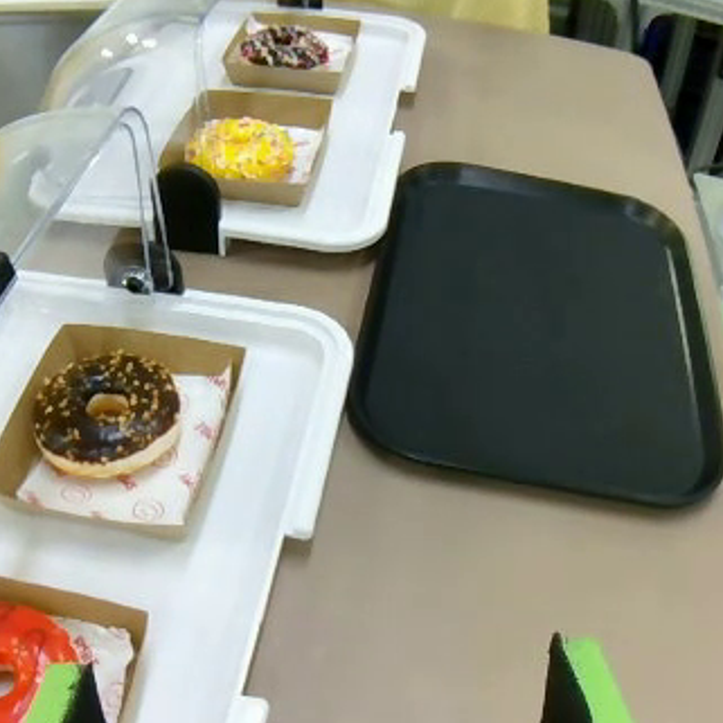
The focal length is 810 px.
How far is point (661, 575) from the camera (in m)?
0.462
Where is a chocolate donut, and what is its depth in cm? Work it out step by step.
Position in the image: (109, 413)
Opposite edges: (34, 414), (179, 414)
Size in the image = 179 - 34 = 145 px
Actual size ≈ 9.2 cm
Depth = focal length · actual size / size in the image = 810 · 9.2 / 145 = 51.4 cm
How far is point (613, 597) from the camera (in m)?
0.454
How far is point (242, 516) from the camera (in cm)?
48.2
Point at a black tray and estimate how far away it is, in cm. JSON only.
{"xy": [534, 343], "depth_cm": 58.0}
